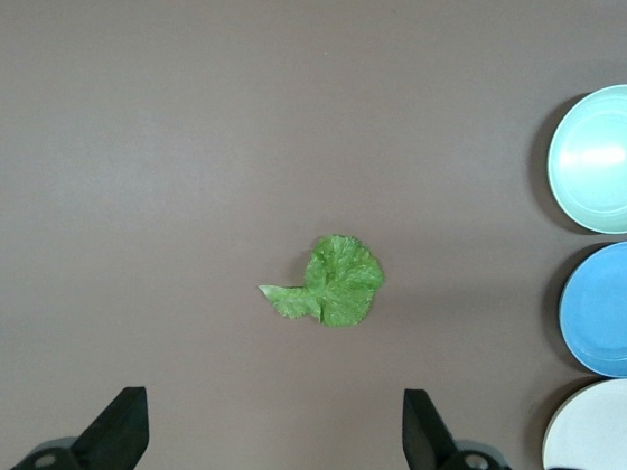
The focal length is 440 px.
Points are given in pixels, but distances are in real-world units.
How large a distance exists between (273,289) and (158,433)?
0.279m

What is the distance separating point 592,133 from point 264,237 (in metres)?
0.472

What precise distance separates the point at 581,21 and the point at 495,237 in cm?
31.2

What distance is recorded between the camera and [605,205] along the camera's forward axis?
618 mm

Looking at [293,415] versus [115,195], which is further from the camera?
[293,415]

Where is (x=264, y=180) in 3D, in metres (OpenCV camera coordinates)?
(-0.068, -0.075, 0.602)

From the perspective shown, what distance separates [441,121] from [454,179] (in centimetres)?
8.2

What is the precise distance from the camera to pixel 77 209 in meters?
0.593

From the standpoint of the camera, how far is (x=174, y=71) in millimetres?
584

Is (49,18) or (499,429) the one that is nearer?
(49,18)

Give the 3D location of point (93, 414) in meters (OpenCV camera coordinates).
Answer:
(-0.324, 0.265, 0.618)

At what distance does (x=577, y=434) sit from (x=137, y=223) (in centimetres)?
71.7

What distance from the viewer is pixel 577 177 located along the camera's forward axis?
61.0 cm

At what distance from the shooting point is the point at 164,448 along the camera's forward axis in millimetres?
627

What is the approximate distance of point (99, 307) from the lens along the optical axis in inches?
23.84

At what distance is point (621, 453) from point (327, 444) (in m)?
0.446

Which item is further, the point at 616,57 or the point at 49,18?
the point at 616,57

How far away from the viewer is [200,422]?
2.056 feet

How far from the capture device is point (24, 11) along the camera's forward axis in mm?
569

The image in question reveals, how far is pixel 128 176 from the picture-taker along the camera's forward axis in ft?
1.944

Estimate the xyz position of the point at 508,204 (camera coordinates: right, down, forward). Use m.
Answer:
(0.276, -0.043, 0.620)
